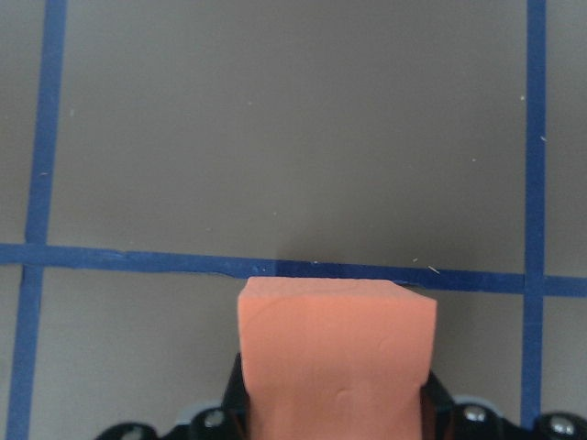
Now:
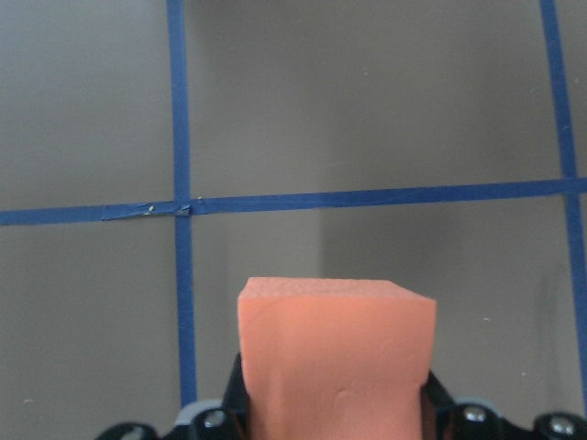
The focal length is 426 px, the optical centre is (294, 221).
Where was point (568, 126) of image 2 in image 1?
[49, 175]
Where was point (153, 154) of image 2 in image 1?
out of view
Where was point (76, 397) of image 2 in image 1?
out of view
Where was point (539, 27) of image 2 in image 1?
[40, 37]
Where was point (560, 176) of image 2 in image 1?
[25, 244]
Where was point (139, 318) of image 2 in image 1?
out of view
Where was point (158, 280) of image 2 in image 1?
out of view
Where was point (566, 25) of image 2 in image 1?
[78, 38]
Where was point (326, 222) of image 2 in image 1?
out of view
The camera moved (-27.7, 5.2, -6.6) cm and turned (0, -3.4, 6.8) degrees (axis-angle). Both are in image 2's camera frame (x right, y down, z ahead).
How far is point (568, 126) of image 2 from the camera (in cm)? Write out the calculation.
Same point in image 1: (49, 175)
Lens distortion: small
Without the rotation = (49, 175) rotated by (0, 3.4, -6.8) degrees = (78, 203)
Parallax in x = 78 - 568 = -490 px
Pixels from centre = 78 - 294 = -216 px
Depth = (focal length * move right - pixels from centre * move ahead) / parallax = (426 * (-27.7) - (-216) * (-6.6)) / (-490) = (-11800.2 - 1425.6) / (-490) = -13225.8 / (-490) = 27.0 cm
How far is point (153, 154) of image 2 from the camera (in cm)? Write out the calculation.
Same point in image 1: out of view, so can't triangulate
Depth by eye ~ 27.1 cm
